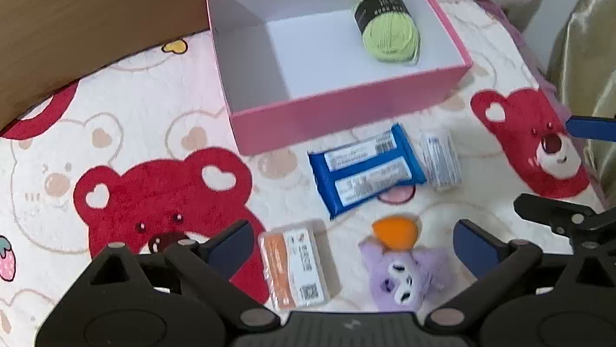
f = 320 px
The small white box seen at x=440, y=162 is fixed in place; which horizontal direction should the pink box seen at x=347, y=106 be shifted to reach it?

right

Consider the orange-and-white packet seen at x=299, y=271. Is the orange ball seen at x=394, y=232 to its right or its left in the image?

right

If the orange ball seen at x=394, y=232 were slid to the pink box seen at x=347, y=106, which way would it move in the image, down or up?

up

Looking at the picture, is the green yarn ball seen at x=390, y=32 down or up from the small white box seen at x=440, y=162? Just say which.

up

